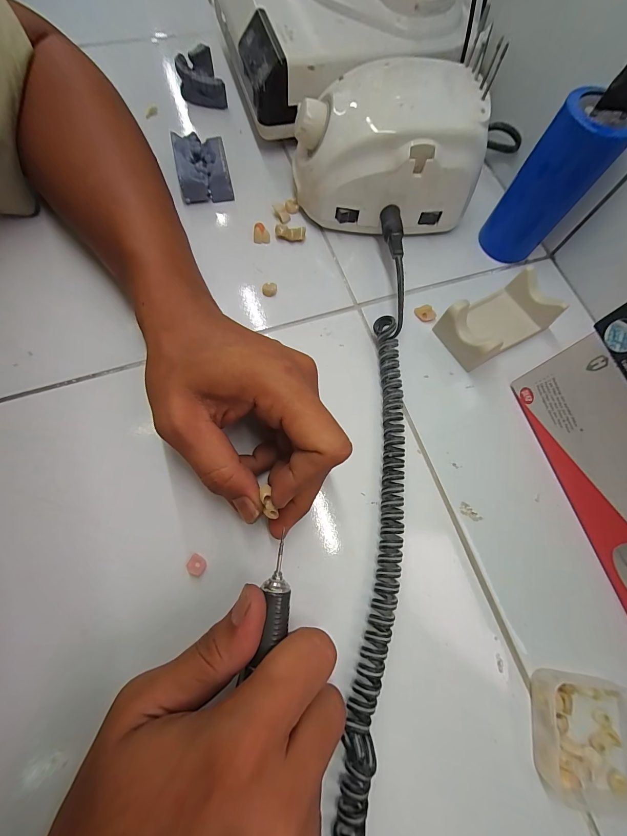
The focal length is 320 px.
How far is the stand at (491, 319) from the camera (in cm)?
24.8
